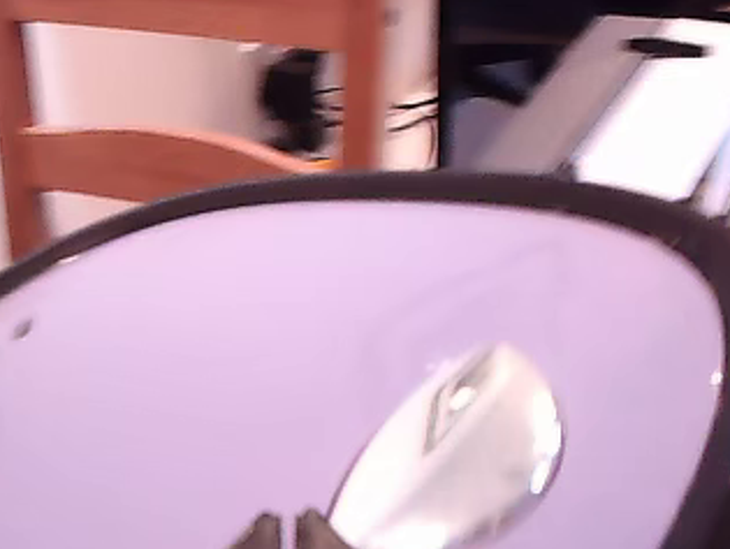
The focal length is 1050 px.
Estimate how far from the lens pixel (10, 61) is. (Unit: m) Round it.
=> 0.79 m.
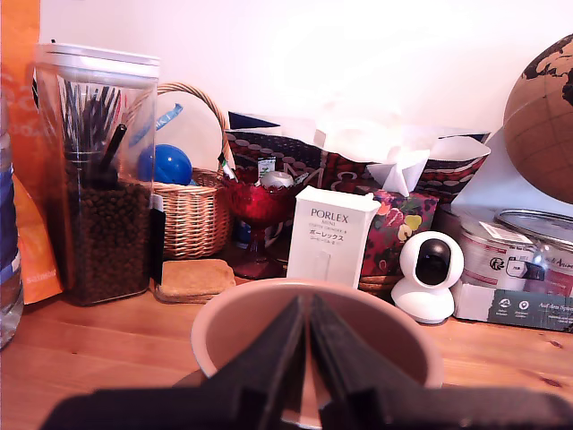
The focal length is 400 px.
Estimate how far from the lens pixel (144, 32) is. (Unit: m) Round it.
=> 0.62 m.
